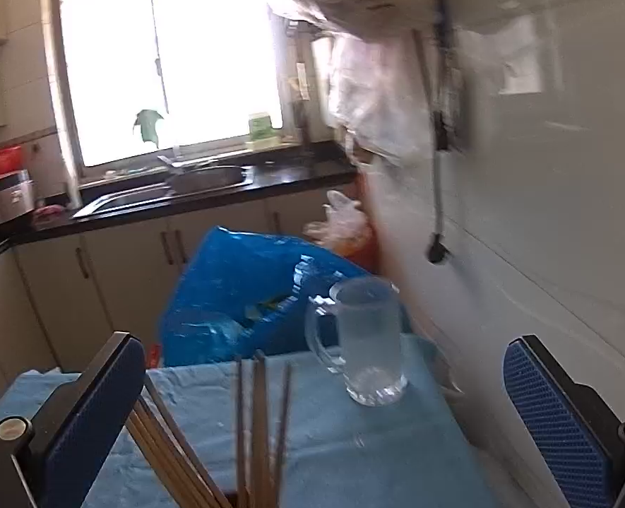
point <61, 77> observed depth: 1.84 meters
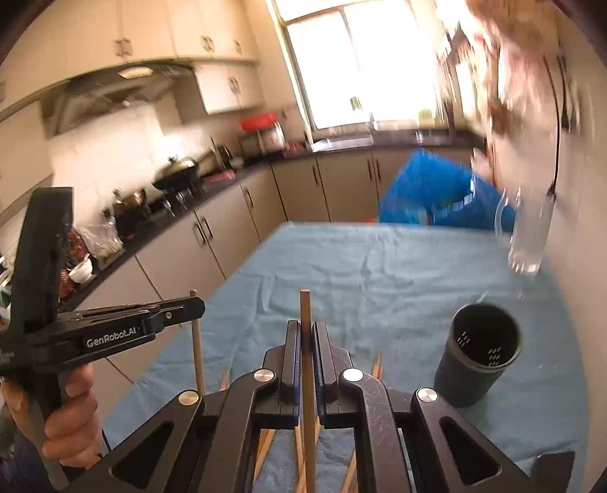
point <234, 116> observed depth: 2.00 meters
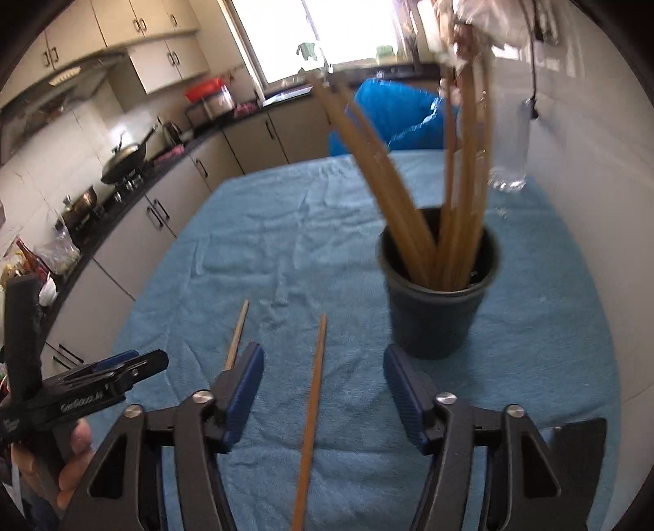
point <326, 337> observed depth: 0.24 meters
